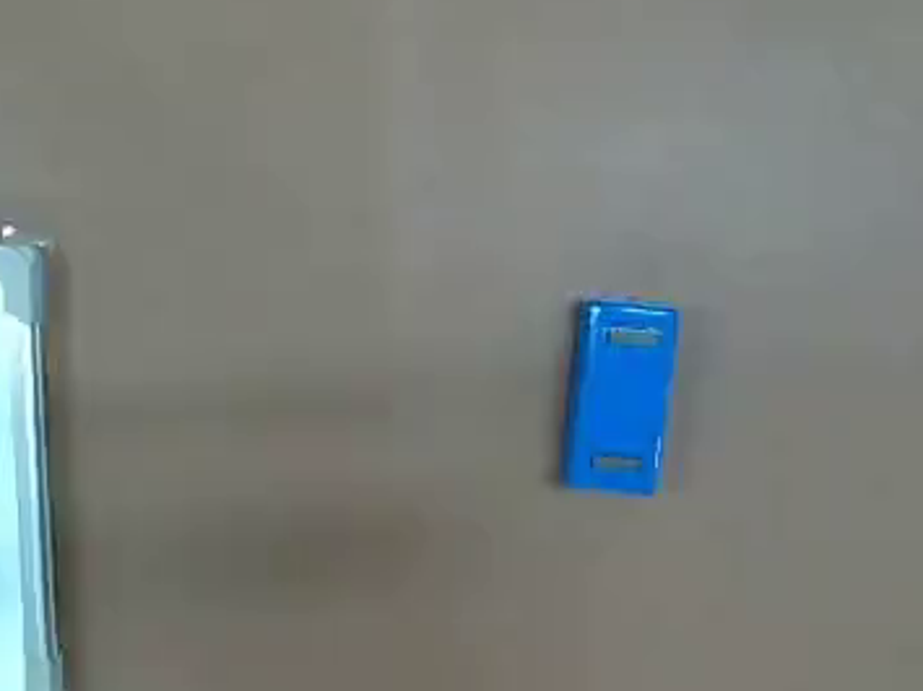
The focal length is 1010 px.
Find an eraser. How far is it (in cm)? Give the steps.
Pixel: (625, 396)
Edge pixels: (611, 491), (628, 302)
Span in the image = √((628 - 611)² + (491 - 302)²) = 190 px
True span ≈ 10.8 cm
Depth = focal length × true span / span in the image = 1010 × 10.8 / 190 = 57.4 cm
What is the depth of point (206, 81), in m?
0.58
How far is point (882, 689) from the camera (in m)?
0.62
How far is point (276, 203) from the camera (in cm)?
59.0
